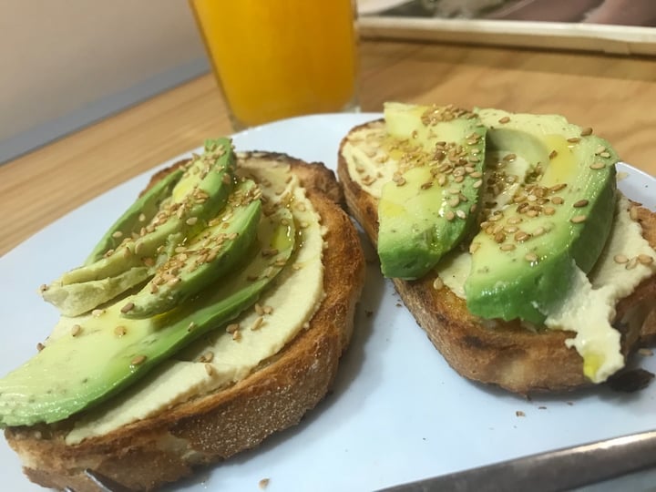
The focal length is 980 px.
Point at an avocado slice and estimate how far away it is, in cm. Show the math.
Position in the image: (539, 215)
Edge pixels: (510, 319), (565, 118)
Size in pixels = √((565 − 510)² + (319 − 118)²) = 208 px
Real size ≈ 6.5 cm
Depth = focal length × real size ÷ size in pixels = 980 × 6.5 ÷ 208 = 30.6 cm
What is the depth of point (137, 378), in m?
0.30
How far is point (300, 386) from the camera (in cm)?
31.3
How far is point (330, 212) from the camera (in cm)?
37.3
